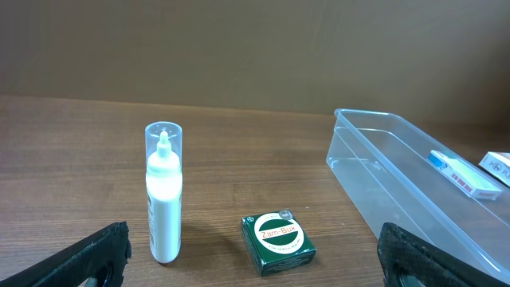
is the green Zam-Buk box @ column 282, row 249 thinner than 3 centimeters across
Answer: no
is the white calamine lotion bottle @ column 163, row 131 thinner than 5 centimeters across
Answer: yes
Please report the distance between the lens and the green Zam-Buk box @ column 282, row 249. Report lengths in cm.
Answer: 26.8 centimeters
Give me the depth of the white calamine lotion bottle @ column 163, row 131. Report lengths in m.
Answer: 0.212 meters
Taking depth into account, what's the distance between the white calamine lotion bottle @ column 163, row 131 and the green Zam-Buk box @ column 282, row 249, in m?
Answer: 0.168 meters
